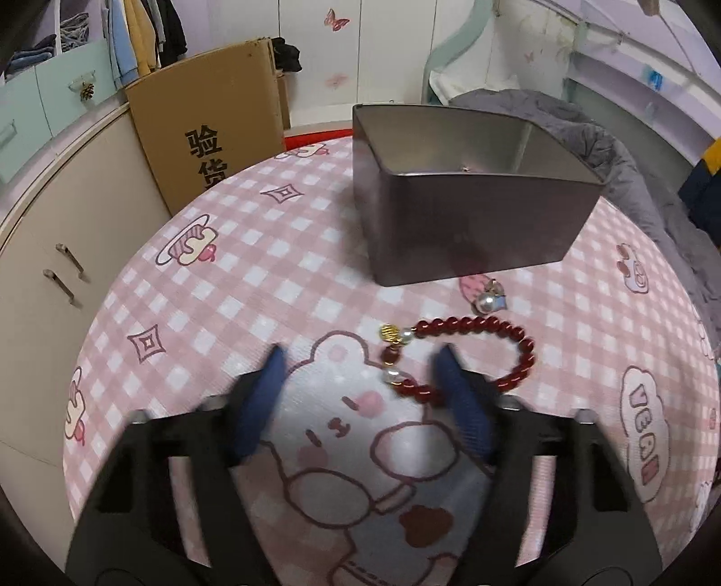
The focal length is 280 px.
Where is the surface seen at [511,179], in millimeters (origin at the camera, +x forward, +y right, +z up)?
(102, 64, 42)

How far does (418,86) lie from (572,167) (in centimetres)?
151.5

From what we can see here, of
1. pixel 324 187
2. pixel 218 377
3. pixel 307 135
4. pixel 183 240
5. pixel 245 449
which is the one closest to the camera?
pixel 245 449

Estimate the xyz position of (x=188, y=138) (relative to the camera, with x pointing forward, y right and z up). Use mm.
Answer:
(630, -519, 415)

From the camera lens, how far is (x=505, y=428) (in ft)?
0.209

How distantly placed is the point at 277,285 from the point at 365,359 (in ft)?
0.207

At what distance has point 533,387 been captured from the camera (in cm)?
11.0

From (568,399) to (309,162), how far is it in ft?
0.847

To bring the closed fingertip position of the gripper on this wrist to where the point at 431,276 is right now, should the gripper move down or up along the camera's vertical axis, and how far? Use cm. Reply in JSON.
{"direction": "up", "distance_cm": 3.5}

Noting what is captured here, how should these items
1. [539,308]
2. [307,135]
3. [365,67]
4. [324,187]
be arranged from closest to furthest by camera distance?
[539,308], [324,187], [307,135], [365,67]

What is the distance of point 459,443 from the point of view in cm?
9.7

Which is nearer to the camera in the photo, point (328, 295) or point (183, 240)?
point (328, 295)

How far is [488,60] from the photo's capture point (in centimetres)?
113.2

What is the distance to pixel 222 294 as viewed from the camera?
5.64 inches

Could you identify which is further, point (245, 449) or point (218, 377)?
point (218, 377)

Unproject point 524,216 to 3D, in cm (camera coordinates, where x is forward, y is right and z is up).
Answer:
(12.1, 8.2, 3.1)

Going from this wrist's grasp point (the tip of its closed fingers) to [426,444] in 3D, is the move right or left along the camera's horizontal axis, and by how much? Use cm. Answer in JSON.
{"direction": "right", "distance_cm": 2.6}

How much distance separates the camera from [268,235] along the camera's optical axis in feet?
0.563

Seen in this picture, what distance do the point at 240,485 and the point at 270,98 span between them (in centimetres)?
83.3

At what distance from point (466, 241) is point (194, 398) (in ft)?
0.500

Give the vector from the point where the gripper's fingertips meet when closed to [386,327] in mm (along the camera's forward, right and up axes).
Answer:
(3, 12, 11)

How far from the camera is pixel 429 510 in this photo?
0.260ft

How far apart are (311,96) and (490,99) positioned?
90.6cm

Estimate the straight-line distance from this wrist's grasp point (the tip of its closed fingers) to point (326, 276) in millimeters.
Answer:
46

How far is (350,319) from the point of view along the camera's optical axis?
0.136 metres

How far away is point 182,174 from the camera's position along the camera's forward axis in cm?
71.4

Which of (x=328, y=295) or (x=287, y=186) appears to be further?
(x=287, y=186)
